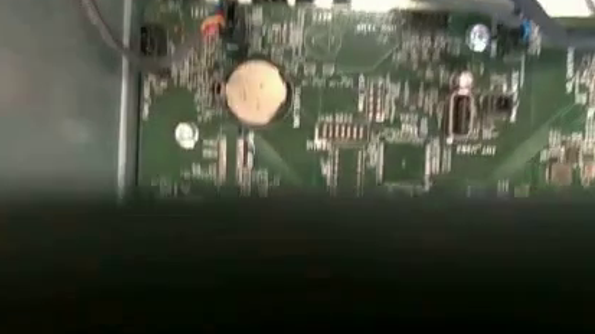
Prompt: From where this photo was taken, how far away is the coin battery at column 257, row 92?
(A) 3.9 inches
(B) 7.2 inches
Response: B

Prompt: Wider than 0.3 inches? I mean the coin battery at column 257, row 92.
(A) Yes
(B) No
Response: A

